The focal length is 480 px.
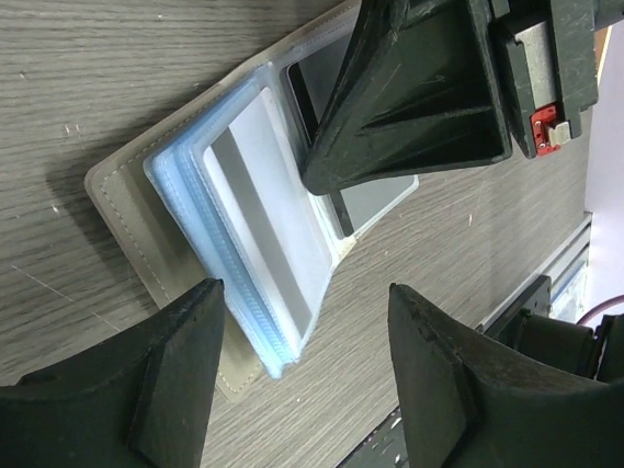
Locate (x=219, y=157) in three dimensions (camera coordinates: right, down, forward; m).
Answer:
(-0.028, -0.023, 0.142)

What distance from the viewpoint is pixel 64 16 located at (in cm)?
12.7

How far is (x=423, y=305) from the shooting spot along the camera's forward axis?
0.382ft

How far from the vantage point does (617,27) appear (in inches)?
21.62

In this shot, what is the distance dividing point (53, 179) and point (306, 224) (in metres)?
0.093

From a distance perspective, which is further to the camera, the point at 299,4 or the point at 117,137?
the point at 299,4

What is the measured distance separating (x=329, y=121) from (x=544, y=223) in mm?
397

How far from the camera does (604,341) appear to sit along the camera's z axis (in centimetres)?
38.4

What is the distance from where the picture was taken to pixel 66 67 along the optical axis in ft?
0.424

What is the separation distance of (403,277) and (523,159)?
0.207 metres

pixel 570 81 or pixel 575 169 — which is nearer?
pixel 570 81

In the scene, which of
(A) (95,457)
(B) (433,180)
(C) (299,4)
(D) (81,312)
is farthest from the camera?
(B) (433,180)

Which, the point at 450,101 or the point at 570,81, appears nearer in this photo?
the point at 570,81

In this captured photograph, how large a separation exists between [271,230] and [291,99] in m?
0.056

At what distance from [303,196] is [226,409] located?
92mm

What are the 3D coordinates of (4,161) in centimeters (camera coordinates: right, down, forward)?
(-7.9, -1.9, 12.2)

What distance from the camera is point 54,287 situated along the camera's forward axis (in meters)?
0.135

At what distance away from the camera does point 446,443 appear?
0.276 feet

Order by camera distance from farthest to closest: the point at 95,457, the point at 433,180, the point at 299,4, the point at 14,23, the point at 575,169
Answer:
the point at 575,169 > the point at 433,180 > the point at 299,4 > the point at 14,23 > the point at 95,457

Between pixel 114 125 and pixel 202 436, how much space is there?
0.092 meters

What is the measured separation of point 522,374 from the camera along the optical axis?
7.4cm

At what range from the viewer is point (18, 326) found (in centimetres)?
13.0

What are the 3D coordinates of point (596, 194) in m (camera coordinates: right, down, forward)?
(0.381, -0.053, 0.630)
